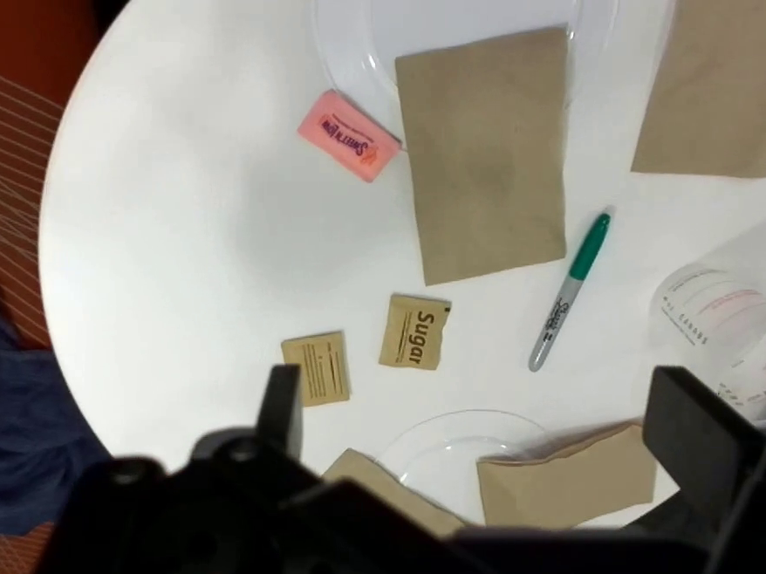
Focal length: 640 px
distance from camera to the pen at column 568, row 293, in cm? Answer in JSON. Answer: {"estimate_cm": 48.2}
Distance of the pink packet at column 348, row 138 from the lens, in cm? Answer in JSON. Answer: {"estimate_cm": 42.1}
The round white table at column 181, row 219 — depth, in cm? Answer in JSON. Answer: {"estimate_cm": 44.1}
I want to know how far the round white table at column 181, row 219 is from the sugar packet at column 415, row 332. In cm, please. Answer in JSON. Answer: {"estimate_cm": 19.1}
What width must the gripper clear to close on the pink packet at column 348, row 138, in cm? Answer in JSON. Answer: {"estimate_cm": 3.5}
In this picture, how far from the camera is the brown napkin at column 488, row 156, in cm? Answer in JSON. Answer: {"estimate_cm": 43.1}
